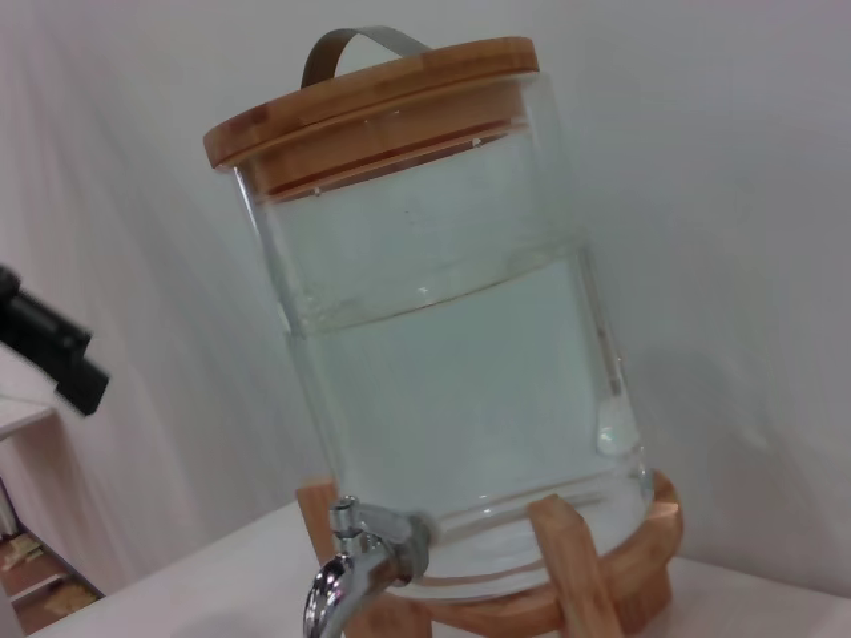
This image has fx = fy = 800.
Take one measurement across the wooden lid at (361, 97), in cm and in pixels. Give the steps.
Actual size ≈ 14.3 cm
Edges: (205, 146), (532, 44)
Size in pixels = √((532 - 205)² + (146 - 44)²) = 343 px
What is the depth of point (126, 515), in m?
1.563
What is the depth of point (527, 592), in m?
0.347
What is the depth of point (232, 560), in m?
0.787
